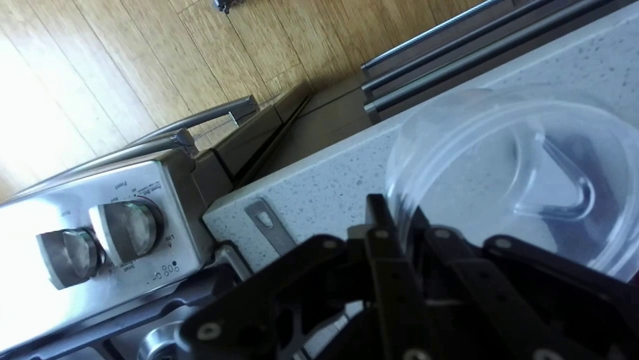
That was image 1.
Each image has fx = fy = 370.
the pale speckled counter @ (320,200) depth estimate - 12.6 inches
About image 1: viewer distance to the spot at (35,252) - 14.0 inches
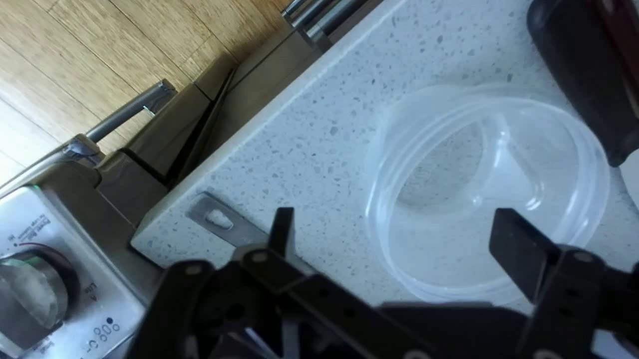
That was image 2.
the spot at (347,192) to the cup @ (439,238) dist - 3.2 inches
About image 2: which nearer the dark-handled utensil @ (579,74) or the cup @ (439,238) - the dark-handled utensil
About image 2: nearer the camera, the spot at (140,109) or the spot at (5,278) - the spot at (5,278)
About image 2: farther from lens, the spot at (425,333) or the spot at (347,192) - the spot at (347,192)
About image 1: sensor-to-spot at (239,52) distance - 45.4 inches
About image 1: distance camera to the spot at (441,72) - 13.6 inches
